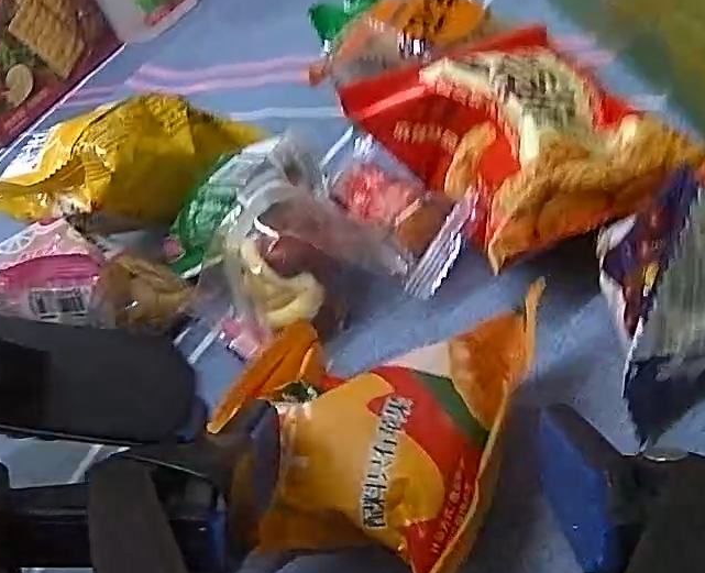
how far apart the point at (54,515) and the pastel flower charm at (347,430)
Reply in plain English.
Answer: I can't find the pastel flower charm in this picture.
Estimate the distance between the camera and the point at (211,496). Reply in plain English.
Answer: The point at (211,496) sits about 9.6 centimetres away.
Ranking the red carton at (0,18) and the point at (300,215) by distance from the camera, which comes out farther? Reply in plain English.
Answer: The more distant is the red carton at (0,18).
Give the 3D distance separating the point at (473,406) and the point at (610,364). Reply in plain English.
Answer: The distance is about 5.0 centimetres.
